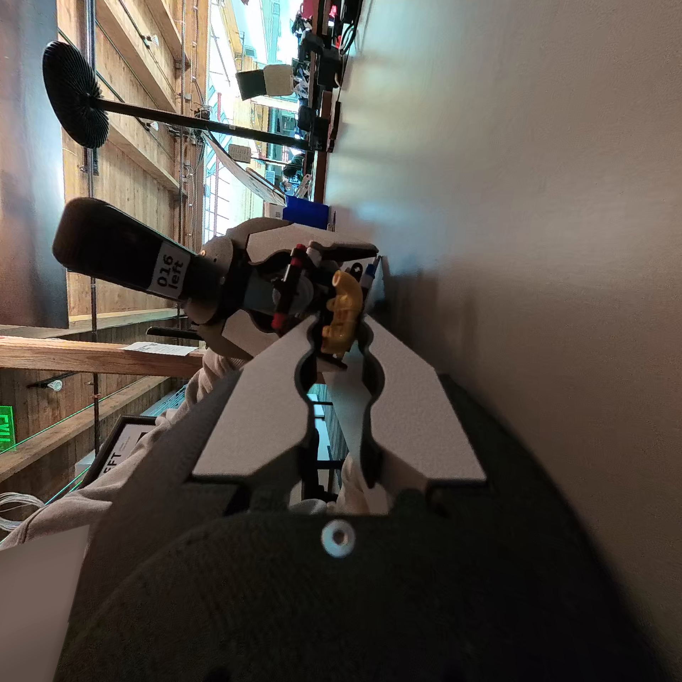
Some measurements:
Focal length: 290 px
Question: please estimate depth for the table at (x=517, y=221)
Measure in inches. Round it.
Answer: About 3 inches

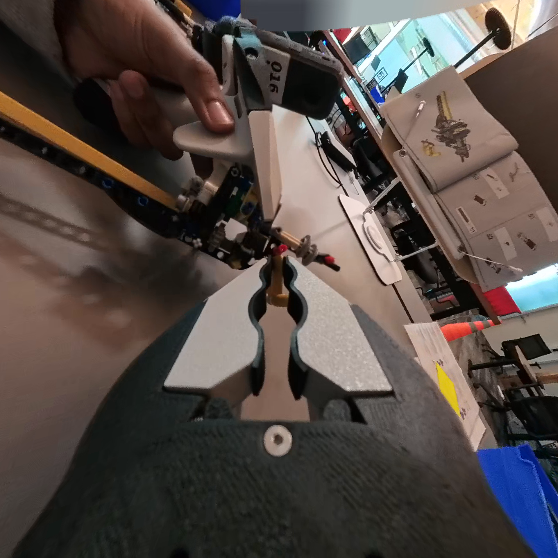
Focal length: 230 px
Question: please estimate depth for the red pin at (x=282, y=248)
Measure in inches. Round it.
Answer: About 6 inches

